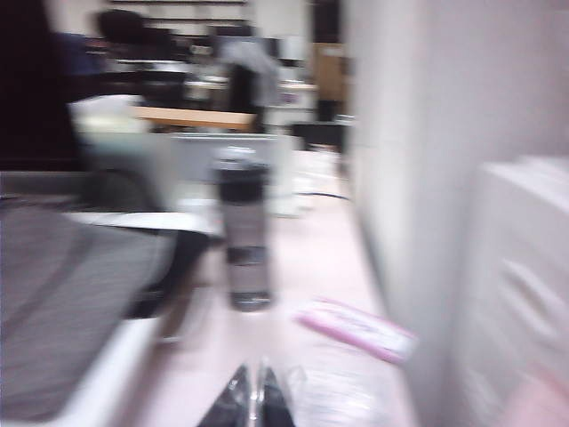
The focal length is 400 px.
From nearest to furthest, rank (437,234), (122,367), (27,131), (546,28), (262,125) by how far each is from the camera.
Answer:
(122,367), (546,28), (437,234), (27,131), (262,125)

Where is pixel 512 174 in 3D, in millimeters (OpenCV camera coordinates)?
(214, -39, 394)

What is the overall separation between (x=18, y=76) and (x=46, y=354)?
389 mm

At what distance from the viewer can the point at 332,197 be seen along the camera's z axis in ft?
3.091

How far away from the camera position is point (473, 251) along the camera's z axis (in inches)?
18.85

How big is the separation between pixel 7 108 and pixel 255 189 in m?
0.374

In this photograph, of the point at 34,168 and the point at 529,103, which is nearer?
the point at 529,103

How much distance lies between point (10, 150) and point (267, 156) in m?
0.404

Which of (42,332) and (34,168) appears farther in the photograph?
(34,168)

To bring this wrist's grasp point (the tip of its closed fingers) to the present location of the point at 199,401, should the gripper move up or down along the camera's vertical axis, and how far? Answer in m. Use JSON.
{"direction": "down", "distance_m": 0.141}

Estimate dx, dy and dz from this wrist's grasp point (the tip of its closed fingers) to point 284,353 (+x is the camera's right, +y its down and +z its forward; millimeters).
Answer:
(1, 117, 356)

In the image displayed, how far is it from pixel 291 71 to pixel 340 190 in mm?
4689

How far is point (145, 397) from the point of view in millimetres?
393

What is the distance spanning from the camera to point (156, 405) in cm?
38.4

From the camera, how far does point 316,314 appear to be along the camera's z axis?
1.651 feet

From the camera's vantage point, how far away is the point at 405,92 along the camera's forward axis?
497mm

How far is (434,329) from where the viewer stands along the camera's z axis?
0.544 meters

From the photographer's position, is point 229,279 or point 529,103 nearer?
point 529,103

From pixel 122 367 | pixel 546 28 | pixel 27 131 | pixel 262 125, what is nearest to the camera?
pixel 122 367

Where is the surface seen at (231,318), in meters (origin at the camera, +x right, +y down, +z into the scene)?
(-0.076, 0.131, 0.508)

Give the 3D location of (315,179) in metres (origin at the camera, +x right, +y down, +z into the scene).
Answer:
(0.061, -0.094, 1.064)

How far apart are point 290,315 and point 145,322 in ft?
0.602

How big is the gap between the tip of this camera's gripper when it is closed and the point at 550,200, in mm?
320

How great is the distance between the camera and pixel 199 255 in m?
0.534

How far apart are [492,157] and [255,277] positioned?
1.023ft

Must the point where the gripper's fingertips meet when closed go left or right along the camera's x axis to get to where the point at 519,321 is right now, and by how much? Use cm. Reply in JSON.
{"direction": "right", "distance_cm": 21.9}

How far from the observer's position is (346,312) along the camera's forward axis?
1.661 ft
